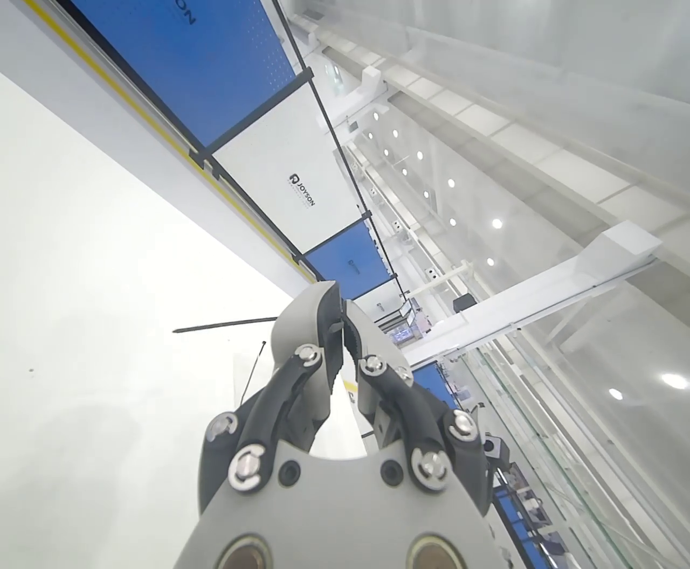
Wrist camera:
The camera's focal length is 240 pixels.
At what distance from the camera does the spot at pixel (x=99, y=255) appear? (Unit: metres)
0.243 m

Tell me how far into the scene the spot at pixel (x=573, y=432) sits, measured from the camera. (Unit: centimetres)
335.6 cm

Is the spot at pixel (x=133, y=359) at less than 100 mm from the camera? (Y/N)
N

